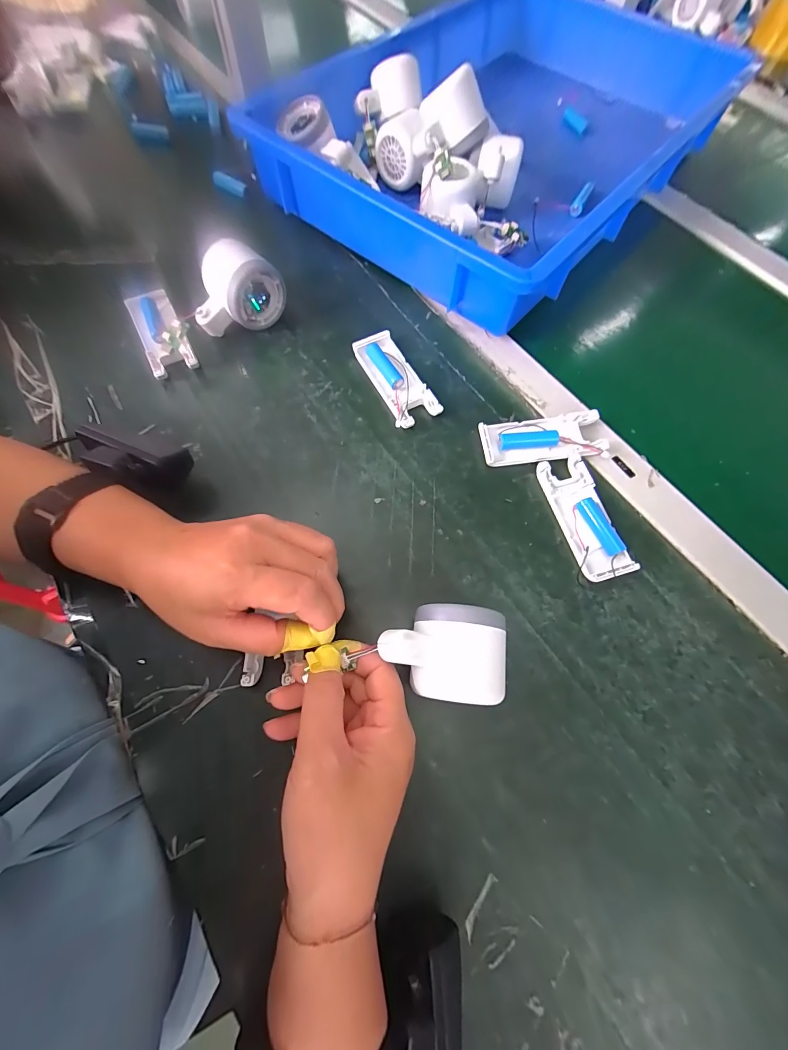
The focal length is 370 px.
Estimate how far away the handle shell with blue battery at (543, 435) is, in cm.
32.1
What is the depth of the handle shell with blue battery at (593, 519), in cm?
30.1
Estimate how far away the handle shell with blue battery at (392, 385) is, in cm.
34.3
